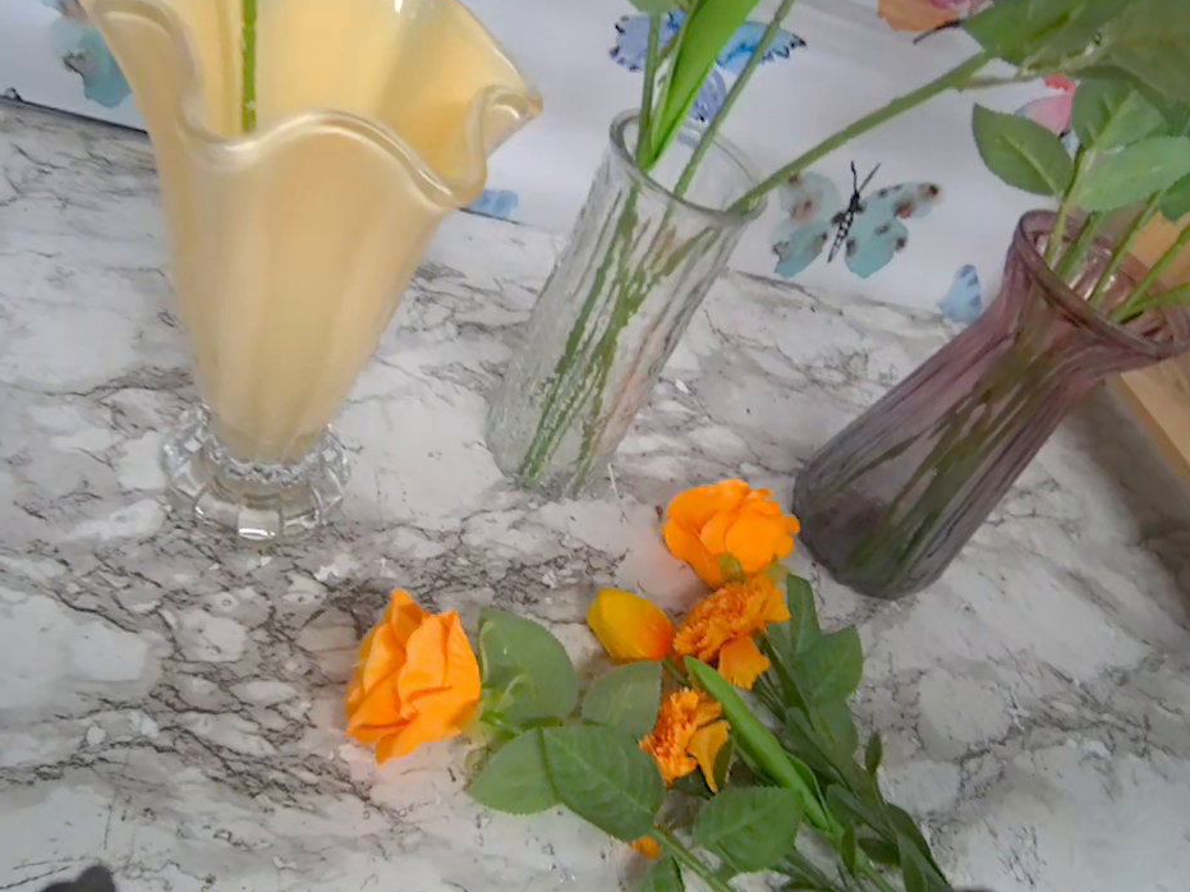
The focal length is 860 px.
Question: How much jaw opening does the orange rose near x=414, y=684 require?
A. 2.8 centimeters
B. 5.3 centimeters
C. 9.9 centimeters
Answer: B

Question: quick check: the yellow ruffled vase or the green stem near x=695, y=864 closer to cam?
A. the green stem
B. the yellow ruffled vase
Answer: B

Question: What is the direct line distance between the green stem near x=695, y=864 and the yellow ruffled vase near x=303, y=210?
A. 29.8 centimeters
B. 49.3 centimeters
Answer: A

